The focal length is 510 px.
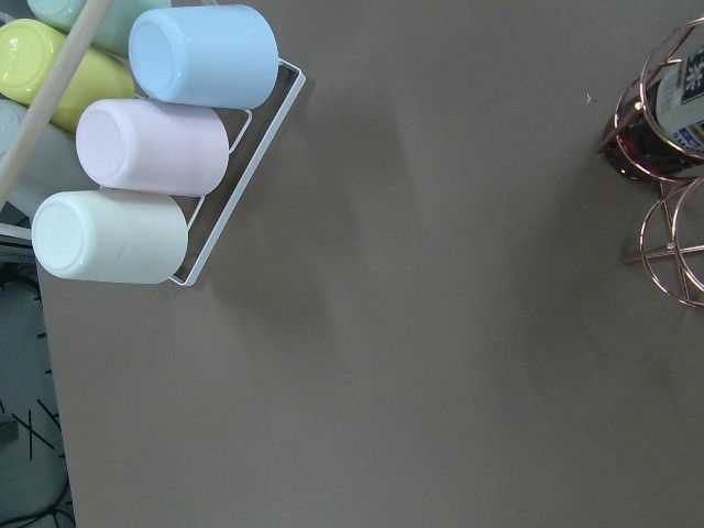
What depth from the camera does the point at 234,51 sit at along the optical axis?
0.349 m

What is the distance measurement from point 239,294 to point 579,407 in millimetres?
307

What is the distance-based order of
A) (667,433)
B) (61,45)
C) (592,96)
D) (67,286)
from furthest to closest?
(67,286), (592,96), (667,433), (61,45)

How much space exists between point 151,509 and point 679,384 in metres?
0.472

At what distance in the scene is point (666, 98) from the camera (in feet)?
0.958

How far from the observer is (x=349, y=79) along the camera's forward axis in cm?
46.8

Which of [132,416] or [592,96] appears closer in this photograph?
[592,96]

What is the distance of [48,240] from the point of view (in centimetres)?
34.0

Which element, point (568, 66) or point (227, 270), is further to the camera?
point (227, 270)

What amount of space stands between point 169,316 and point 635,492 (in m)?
0.425

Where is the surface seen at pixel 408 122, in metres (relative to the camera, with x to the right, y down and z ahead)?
(0.050, -0.128, 0.453)

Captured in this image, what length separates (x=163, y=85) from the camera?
33.9cm

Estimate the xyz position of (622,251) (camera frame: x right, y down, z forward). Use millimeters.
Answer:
(214, -12, 407)

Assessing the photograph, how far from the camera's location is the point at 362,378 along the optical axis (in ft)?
1.465

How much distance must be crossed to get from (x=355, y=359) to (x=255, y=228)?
0.153m

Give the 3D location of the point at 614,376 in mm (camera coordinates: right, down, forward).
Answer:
(206, 86, 401)

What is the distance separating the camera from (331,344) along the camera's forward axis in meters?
0.455

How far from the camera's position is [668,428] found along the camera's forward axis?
0.390m

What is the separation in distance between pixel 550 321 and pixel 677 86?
7.80 inches

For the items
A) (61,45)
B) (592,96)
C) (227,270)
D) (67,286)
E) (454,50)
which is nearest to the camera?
(61,45)

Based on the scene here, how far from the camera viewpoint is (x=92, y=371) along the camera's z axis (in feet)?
1.666

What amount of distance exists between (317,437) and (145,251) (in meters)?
0.217

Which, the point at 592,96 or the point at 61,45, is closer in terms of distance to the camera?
the point at 61,45
